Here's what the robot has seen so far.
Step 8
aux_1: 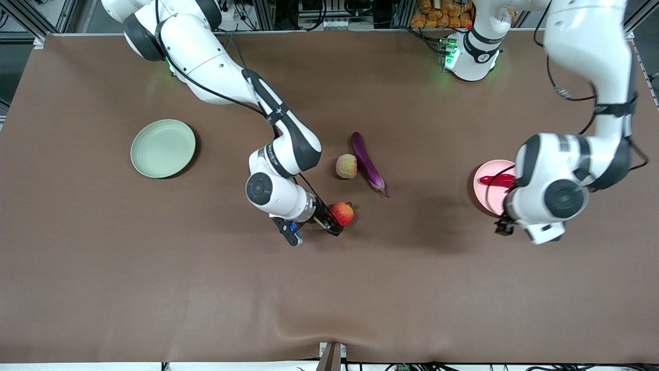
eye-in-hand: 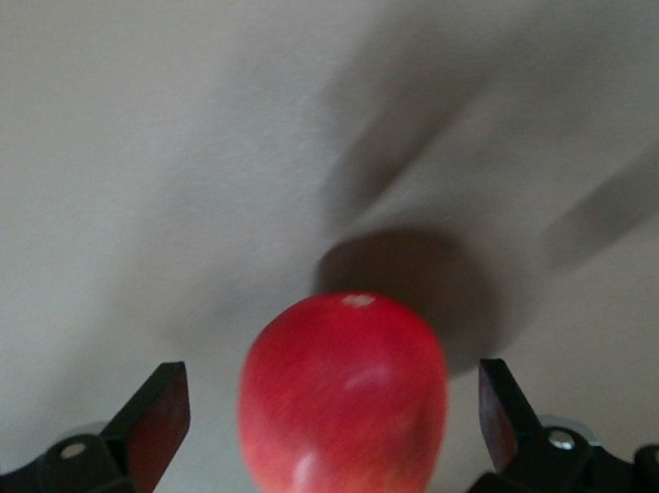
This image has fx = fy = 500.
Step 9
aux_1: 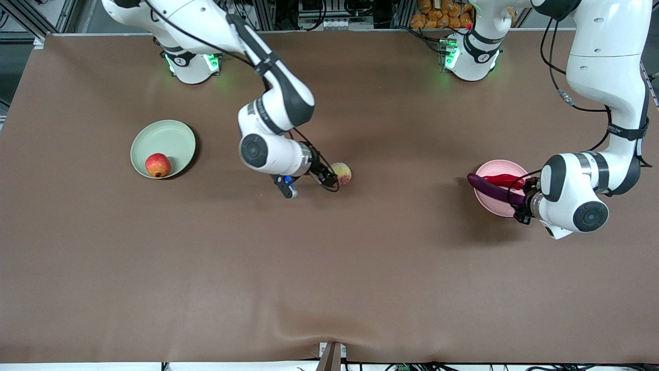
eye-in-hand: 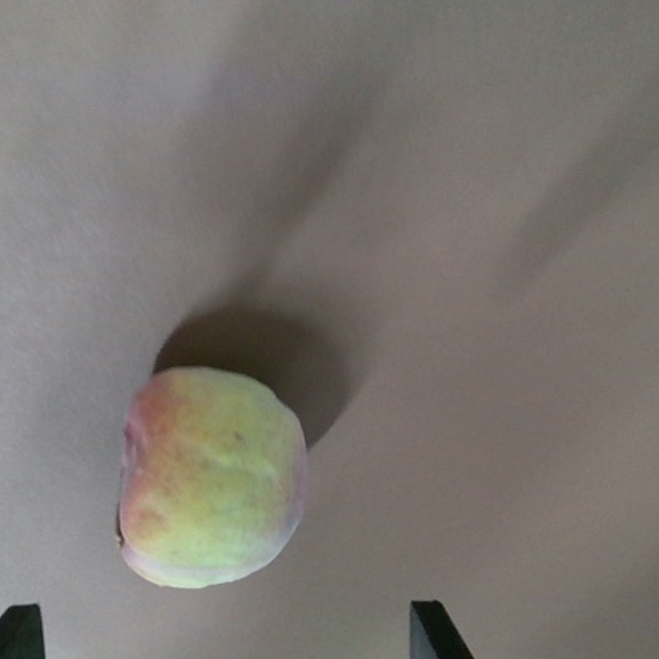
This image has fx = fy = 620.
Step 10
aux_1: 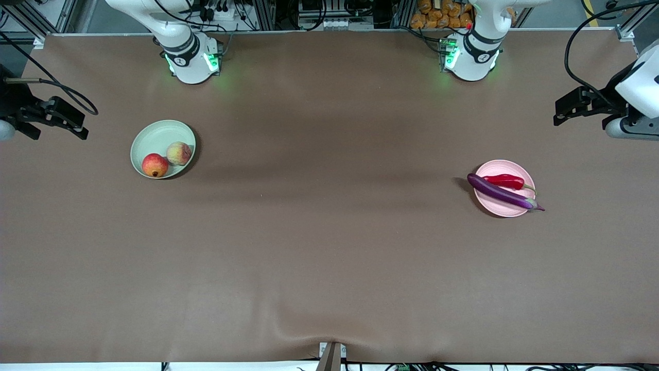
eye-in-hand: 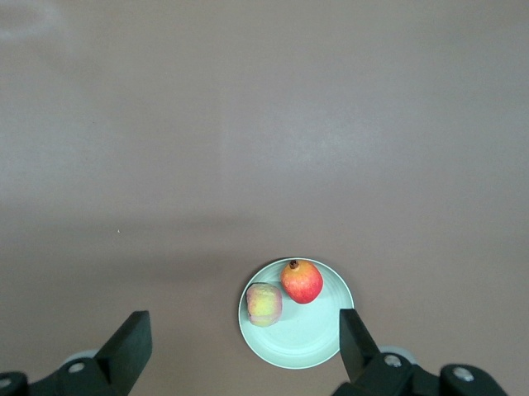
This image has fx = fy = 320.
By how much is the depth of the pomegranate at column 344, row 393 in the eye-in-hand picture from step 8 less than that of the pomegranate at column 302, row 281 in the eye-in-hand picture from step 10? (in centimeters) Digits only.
42.4
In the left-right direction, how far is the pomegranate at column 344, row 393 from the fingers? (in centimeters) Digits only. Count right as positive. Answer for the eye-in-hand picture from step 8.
0.5
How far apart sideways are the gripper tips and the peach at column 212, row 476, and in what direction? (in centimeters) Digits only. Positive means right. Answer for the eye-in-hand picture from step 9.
-0.6
